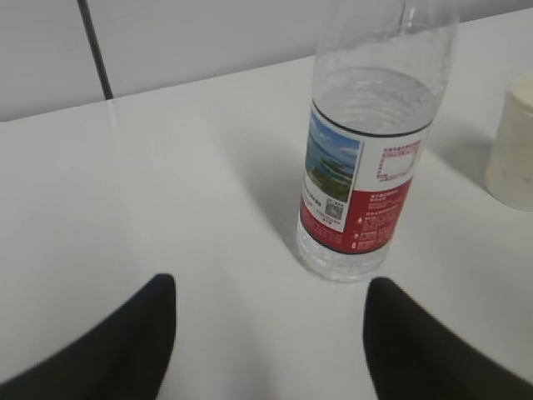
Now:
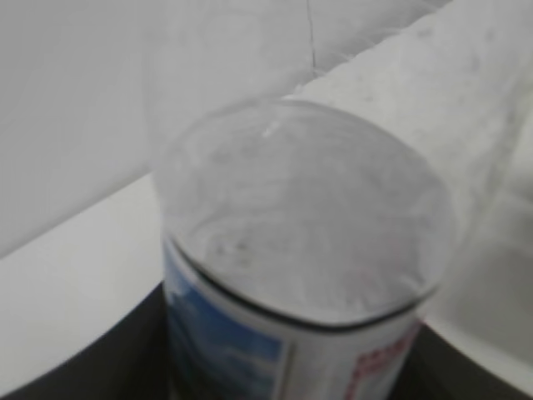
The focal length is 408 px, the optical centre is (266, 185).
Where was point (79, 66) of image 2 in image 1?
out of view
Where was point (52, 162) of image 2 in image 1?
[193, 46]
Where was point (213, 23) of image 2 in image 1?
out of view
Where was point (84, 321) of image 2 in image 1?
[205, 150]
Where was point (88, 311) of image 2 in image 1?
[207, 145]
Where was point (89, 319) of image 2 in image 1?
[208, 150]
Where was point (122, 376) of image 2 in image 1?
on the gripper
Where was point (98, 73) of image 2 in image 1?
out of view
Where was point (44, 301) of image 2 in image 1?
[179, 133]
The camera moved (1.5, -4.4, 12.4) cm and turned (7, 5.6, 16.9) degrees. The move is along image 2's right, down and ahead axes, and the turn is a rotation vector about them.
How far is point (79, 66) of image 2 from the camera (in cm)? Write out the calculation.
Match in image 1: out of view, so can't triangulate
Depth by eye: about 31.9 cm
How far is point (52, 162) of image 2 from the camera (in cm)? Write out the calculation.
Match in image 1: (193, 46)
Lens distortion: small
Corrected for the turn = (193, 46) rotated by (-7, -5.6, -16.9) degrees = (124, 129)
Parallax in x = 124 - 52 = 72 px
Pixels from centre = 124 - 266 = -142 px
Depth = (focal length * move right - pixels from centre * move ahead) / parallax = (408 * 1.5 - (-142) * 12.4) / 72 = (612 - (-1760.8)) / 72 = 2372.8 / 72 = 33.0 cm
